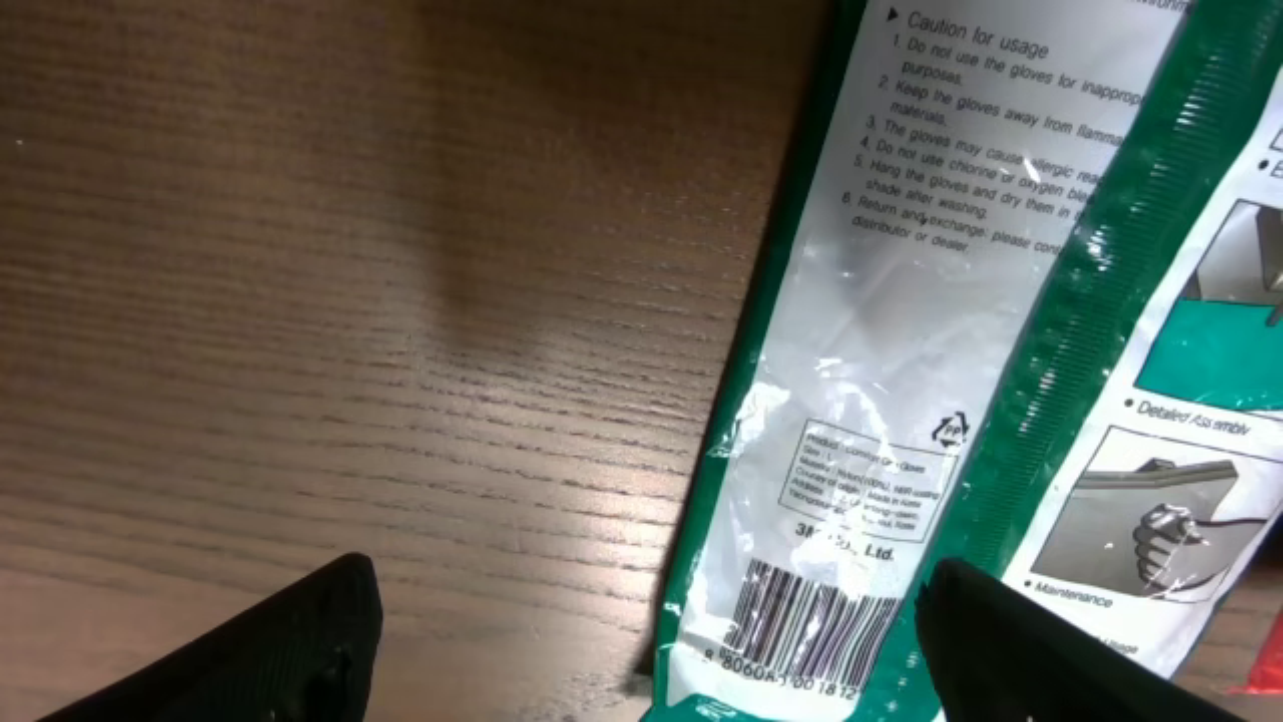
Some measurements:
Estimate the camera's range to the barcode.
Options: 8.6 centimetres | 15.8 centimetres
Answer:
15.8 centimetres
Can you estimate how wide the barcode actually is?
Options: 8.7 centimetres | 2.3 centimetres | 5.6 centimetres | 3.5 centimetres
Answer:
3.5 centimetres
